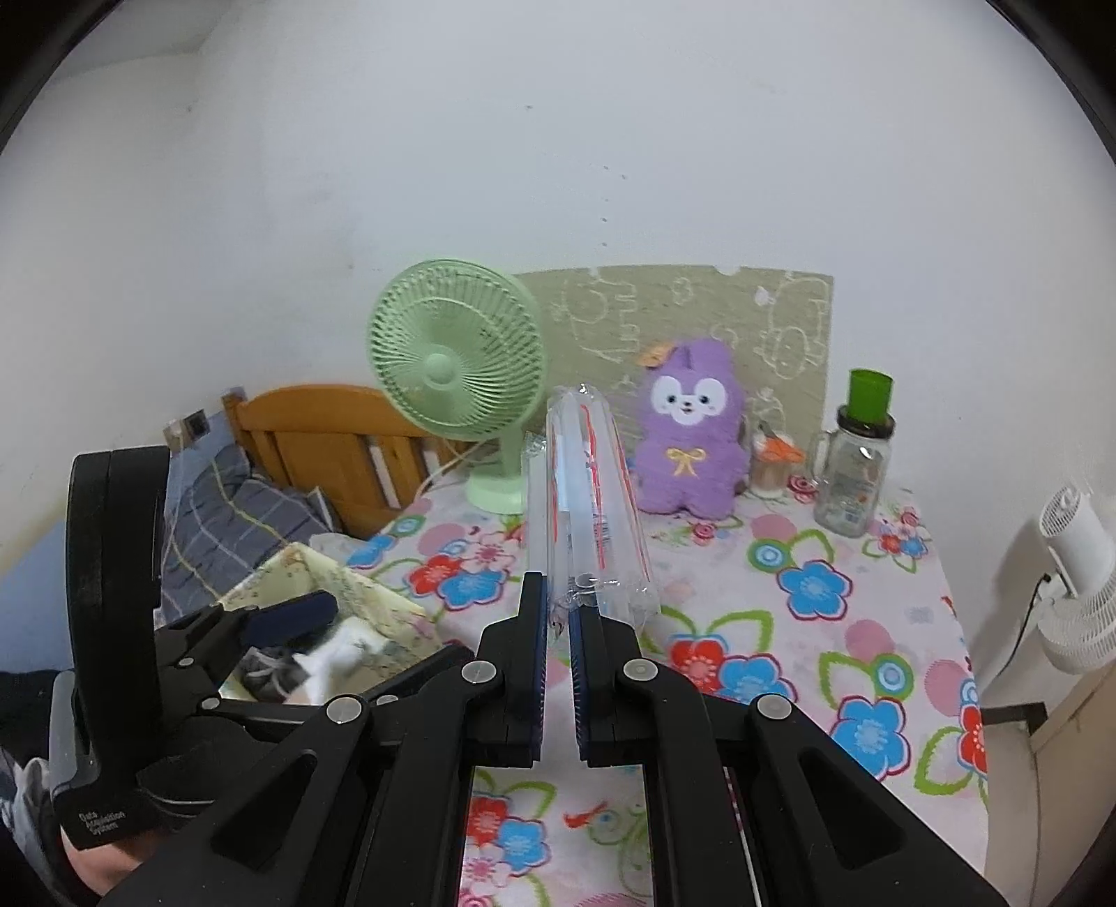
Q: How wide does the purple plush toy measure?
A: 12.0 centimeters
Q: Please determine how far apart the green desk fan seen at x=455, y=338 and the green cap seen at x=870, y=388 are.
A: 43.0 centimeters
